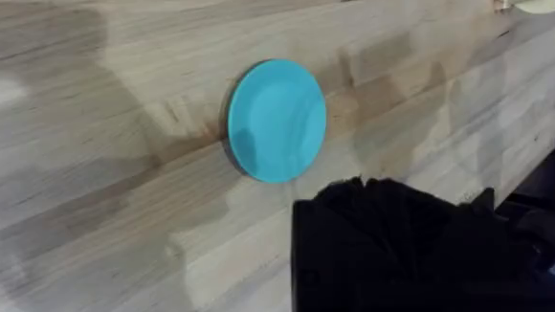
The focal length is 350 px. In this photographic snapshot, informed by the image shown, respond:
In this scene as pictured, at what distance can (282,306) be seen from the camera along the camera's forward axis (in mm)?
378

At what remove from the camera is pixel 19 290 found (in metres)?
0.228

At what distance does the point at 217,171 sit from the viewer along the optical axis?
30.4 cm

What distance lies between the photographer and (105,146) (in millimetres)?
247

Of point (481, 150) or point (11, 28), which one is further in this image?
point (481, 150)

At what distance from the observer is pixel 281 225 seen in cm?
35.9

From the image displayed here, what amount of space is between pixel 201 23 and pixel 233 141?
0.320ft

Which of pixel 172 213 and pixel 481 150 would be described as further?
pixel 481 150

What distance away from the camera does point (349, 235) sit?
144 millimetres

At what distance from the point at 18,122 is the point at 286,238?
0.250 meters

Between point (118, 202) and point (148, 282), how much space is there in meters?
0.073

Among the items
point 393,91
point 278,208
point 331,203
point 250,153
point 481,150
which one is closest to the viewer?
point 331,203

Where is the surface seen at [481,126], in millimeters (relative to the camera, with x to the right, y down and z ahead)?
(364, -52, 615)

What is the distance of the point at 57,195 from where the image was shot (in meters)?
0.234

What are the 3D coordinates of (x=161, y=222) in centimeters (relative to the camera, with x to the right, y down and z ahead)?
(-9.3, 5.3, 28.0)

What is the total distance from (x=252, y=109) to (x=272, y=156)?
5.0 centimetres

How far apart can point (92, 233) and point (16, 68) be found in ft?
0.381

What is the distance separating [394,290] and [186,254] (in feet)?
0.741

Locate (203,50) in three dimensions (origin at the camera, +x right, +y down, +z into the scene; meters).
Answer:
(-0.059, -0.084, 0.280)

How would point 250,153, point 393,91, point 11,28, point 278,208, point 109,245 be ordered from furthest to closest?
point 393,91 > point 278,208 > point 250,153 > point 109,245 > point 11,28

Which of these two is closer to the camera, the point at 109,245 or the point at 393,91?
the point at 109,245

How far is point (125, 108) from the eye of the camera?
0.252 m

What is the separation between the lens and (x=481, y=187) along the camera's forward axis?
0.658 meters
